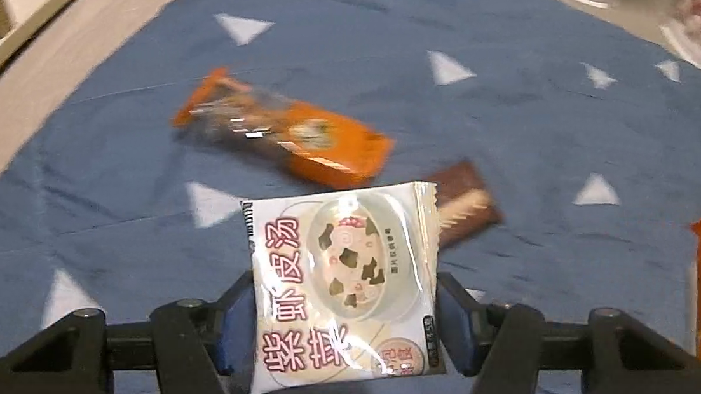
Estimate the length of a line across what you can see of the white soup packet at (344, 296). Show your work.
Physical span ≈ 5.6 cm
Opposite edges: (333, 193), (354, 380)
Apparent span = √((354 - 333)² + (380 - 193)²) = 188 px
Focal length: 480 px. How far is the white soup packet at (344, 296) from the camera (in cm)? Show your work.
Depth = focal length × physical span / apparent span = 480 × 5.6 / 188 = 14.3 cm
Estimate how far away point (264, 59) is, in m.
0.362
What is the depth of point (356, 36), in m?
0.402
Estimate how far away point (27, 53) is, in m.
0.334
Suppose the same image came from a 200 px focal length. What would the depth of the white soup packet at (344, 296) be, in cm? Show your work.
Depth = focal length × physical span / apparent span = 200 × 5.6 / 188 = 6.0 cm
